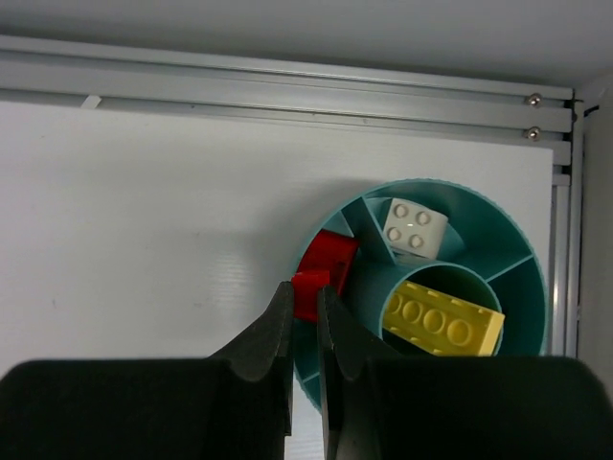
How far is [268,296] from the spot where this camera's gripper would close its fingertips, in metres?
0.144

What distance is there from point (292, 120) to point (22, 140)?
0.646 ft

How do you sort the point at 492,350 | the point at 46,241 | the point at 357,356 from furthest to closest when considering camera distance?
1. the point at 46,241
2. the point at 492,350
3. the point at 357,356

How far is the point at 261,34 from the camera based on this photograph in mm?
284

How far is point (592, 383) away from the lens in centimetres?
3.3

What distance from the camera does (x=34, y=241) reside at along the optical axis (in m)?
0.268

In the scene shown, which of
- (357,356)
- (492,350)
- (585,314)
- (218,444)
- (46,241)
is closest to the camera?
(218,444)

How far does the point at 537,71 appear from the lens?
32.4cm

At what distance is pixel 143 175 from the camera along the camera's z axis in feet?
0.909

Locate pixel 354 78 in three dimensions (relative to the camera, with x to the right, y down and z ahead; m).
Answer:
(0.034, -0.129, 0.309)

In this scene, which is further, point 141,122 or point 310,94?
point 310,94

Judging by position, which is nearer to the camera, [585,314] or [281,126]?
[281,126]

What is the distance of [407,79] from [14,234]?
0.324m

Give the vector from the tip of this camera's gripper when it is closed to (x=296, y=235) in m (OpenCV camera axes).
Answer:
(-0.010, -0.021, 0.140)

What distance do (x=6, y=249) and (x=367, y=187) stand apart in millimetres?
268

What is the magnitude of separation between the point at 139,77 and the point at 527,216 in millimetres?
330

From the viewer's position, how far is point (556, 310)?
1.074ft

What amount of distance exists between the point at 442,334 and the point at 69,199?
0.267 metres

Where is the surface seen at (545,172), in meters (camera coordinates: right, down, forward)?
(0.195, -0.052, 0.313)

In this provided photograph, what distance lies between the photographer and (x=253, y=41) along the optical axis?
11.55 inches

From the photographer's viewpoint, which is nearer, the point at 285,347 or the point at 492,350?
the point at 285,347

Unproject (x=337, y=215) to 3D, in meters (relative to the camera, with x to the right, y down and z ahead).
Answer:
(0.017, -0.014, 0.268)

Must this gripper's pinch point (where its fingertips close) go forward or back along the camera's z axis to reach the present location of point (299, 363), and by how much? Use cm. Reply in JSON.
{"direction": "forward", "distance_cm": 5.4}

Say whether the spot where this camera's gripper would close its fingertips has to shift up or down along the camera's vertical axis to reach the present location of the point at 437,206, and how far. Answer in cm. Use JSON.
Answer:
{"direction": "up", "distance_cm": 4.0}

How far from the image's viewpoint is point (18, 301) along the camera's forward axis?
0.876ft

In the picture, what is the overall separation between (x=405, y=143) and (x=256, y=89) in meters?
0.126

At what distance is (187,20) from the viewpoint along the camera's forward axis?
269 mm
